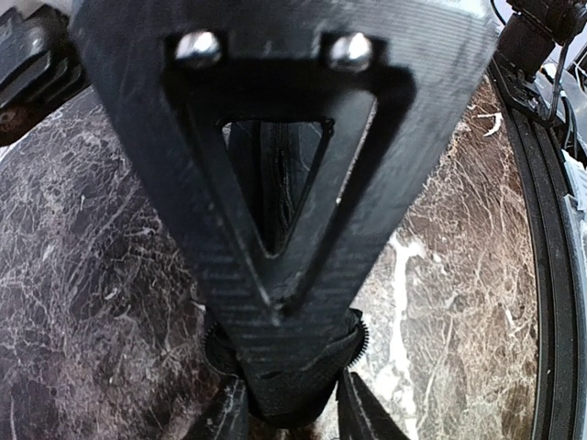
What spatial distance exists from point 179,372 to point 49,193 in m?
0.11

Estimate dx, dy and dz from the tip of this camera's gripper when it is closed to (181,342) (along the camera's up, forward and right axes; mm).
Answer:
(8, 17, -42)

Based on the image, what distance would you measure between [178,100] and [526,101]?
34.7 cm

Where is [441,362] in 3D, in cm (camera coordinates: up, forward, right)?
(-6.3, 12.0, 7.0)

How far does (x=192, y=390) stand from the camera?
102mm

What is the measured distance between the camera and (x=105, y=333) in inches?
4.15

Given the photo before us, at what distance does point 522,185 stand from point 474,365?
14.4 centimetres

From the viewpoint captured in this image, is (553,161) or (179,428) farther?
(553,161)

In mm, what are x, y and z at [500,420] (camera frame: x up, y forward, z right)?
(-97, 107, 105)

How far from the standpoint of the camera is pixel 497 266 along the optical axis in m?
0.15

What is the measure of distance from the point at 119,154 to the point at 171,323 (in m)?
0.09

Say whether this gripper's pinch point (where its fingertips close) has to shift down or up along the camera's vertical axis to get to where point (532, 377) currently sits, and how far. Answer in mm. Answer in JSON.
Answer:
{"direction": "down", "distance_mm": 30}

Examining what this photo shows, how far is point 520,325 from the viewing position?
0.13 m

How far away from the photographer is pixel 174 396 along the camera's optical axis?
0.10 meters

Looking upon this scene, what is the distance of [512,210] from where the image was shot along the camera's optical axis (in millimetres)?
172

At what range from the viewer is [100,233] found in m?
0.12

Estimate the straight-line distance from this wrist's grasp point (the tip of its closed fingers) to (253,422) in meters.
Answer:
0.03

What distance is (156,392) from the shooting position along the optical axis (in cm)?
9.9

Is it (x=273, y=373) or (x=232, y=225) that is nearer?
(x=232, y=225)

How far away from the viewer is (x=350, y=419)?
7.2 cm

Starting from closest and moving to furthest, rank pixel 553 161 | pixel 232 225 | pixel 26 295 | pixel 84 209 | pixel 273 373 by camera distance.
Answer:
pixel 232 225 < pixel 273 373 < pixel 26 295 < pixel 84 209 < pixel 553 161

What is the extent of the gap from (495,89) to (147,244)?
0.33m

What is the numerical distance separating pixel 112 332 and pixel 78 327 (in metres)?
0.02

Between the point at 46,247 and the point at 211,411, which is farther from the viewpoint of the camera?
the point at 46,247

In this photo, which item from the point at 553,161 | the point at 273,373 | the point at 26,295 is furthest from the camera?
the point at 553,161

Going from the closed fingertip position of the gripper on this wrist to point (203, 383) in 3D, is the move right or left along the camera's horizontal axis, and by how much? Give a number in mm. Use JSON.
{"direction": "left", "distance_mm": 33}

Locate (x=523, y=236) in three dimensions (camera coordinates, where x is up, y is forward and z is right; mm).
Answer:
(-10, 163, 153)
